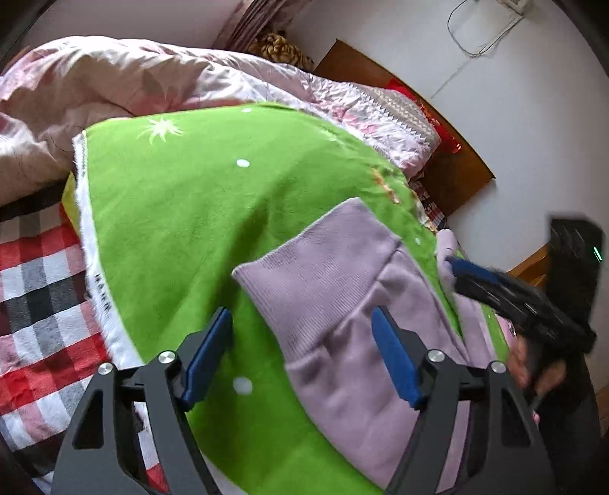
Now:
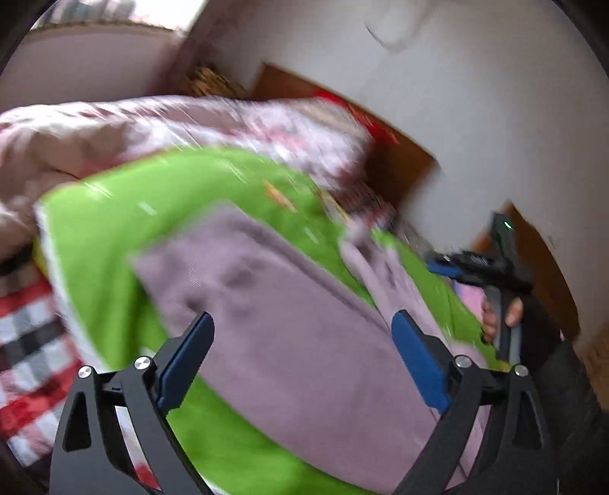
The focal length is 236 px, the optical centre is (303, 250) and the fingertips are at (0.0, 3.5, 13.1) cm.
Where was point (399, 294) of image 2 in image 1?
[478, 319]
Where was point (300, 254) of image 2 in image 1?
[416, 264]
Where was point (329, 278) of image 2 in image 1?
[435, 295]
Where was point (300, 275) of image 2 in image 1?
[425, 291]
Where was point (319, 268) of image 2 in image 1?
[429, 283]
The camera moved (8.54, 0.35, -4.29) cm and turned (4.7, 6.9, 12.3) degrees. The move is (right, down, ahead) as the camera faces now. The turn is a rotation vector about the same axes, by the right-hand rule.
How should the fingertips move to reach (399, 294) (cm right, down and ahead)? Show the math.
Match in image 1: (478, 319)
Lens distortion: too large to triangulate
Depth: about 33.7 cm
Right of the camera: about 14.7 cm
Down from the camera: about 6.8 cm
From the fingertips = (right, down, depth) - fingertips = (14.7, 6.8, 33.7) - (0.0, 3.5, 13.1) = (14.7, 3.3, 20.6) cm
Between the fingers? no
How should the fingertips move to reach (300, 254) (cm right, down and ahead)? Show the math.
Match in image 1: (416, 264)
Lens distortion: too large to triangulate
Depth: about 26.0 cm
Right of the camera = (x - centre x) * depth / focal length = (300 - 303) * 26.0 / 236 = -0.3 cm
Down from the camera = (y - centre y) * depth / focal length = (254 - 250) * 26.0 / 236 = 0.4 cm
From the fingertips = (right, down, depth) - fingertips = (-0.3, 0.4, 26.0) - (0.0, 3.5, 13.1) = (-0.3, -3.1, 12.9) cm
Between the fingers? no
